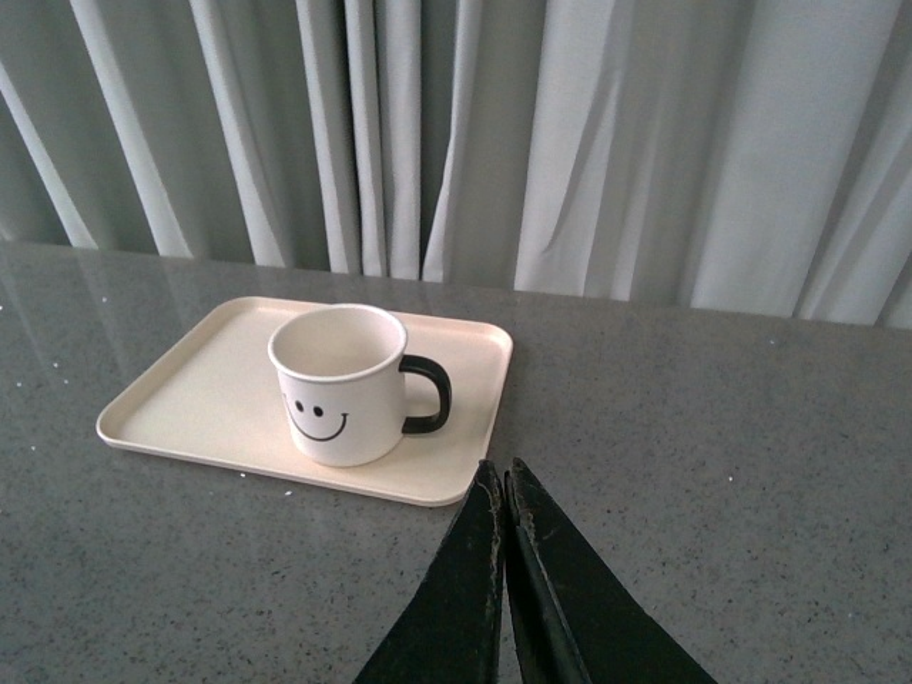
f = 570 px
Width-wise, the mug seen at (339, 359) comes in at 10.0 cm.
